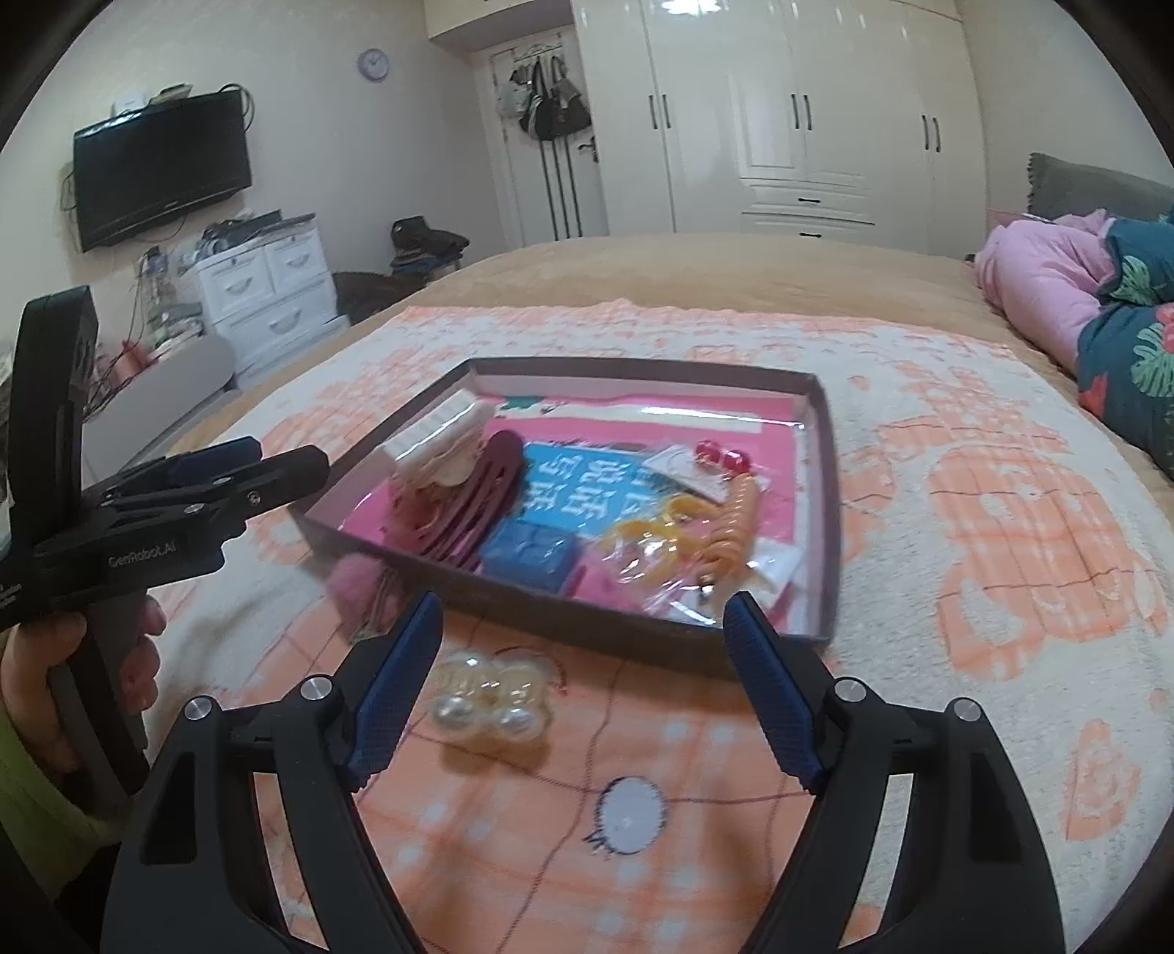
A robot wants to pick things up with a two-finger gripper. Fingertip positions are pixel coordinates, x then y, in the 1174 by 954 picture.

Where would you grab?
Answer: [[486, 776], [509, 655]]

